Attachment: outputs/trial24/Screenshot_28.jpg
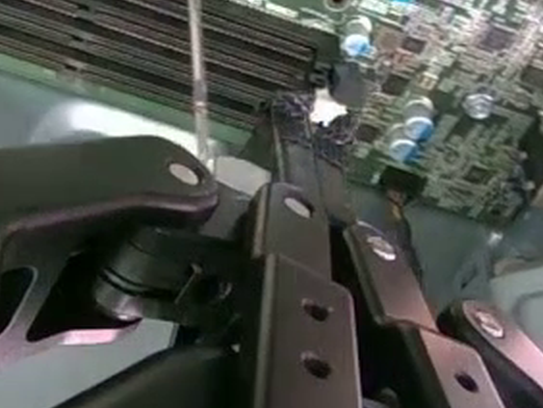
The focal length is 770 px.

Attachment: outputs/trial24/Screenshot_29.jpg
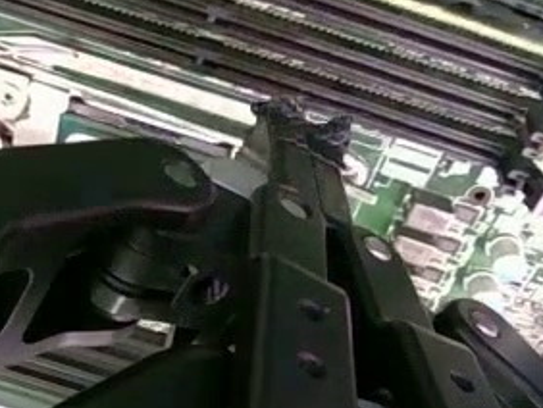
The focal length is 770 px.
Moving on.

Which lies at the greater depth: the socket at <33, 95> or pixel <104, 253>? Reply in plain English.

Depth comparison of the socket at <33, 95> and pixel <104, 253>: the farther is the socket at <33, 95>.

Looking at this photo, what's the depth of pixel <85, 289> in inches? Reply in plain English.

Looking through the camera, pixel <85, 289> is about 4.2 inches away.

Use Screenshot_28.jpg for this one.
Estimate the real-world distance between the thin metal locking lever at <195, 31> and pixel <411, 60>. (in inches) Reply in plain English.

The 3D distance between the thin metal locking lever at <195, 31> and pixel <411, 60> comes to 2.3 inches.

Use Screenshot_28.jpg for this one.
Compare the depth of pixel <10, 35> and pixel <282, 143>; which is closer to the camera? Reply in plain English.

Pixel <10, 35> and pixel <282, 143> differ in depth, and the closer of them is pixel <282, 143>.

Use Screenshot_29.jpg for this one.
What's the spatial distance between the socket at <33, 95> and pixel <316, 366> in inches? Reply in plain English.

The distance from the socket at <33, 95> to pixel <316, 366> is 4.6 inches.

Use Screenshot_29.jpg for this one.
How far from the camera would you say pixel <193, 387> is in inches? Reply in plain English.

Pixel <193, 387> appears at a camera distance of 3.2 inches.

